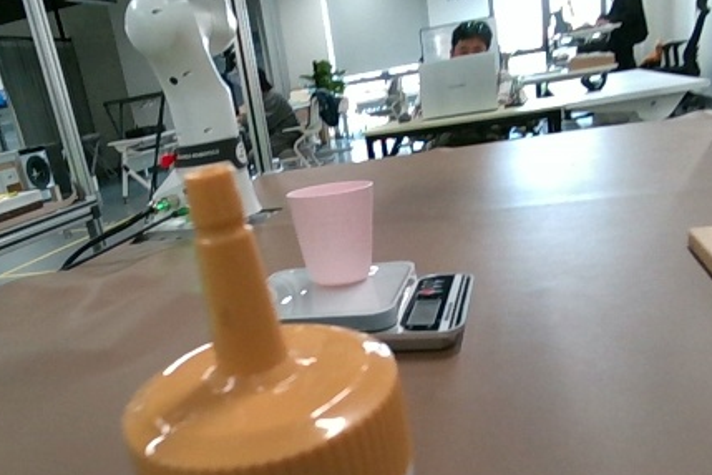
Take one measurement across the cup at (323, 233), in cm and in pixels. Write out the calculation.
Physical size ≈ 6.5 cm
Endpoints: (296, 233), (370, 233)
Size in the image = 370 - 296 = 74 px
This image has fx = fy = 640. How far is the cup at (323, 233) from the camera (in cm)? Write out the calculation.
Depth = focal length · physical size / size in the image = 640 · 6.5 / 74 = 56.2 cm
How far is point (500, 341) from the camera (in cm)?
50.0
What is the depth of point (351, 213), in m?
0.547
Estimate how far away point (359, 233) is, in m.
0.559
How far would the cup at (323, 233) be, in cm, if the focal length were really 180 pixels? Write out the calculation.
Depth = focal length · physical size / size in the image = 180 · 6.5 / 74 = 15.8 cm
